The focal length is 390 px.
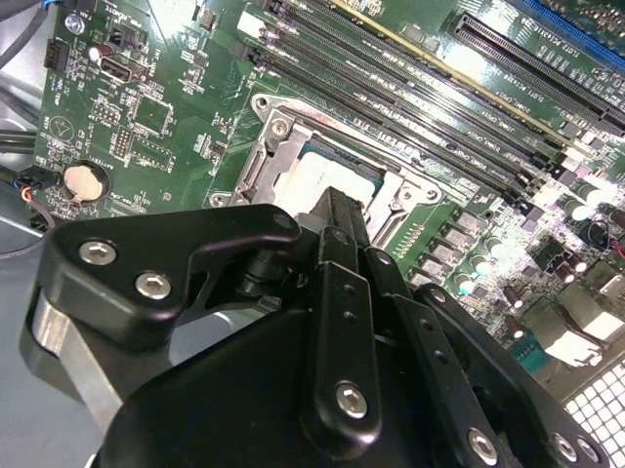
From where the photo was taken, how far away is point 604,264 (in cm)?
20.1

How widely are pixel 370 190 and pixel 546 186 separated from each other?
7.9 centimetres

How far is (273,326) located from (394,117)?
0.130 m

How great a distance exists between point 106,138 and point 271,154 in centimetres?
8.5

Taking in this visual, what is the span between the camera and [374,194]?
0.192 meters

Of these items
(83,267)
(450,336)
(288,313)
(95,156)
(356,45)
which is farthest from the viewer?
(95,156)

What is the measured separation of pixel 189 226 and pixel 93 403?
0.040 metres

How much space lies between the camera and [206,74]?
6.96 inches

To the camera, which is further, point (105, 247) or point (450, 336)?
point (450, 336)

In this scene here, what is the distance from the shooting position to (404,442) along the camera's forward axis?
68 millimetres

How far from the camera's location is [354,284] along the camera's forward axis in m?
0.095

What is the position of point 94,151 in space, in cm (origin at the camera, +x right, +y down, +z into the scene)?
(-11.2, -4.2, 19.8)

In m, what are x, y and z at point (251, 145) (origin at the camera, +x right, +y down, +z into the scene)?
(-0.029, -0.043, 0.191)

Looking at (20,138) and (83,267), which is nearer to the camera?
(83,267)

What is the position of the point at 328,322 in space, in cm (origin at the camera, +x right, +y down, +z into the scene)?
(0.4, 1.8, 7.8)

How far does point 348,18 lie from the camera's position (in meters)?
0.161

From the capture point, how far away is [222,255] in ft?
0.302

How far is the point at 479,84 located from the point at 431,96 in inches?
0.83

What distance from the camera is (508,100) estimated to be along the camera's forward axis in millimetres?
173

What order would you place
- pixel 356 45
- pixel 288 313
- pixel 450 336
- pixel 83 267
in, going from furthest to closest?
1. pixel 356 45
2. pixel 450 336
3. pixel 288 313
4. pixel 83 267

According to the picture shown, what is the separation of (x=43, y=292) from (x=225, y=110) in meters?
0.134

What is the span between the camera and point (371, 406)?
6.4 centimetres
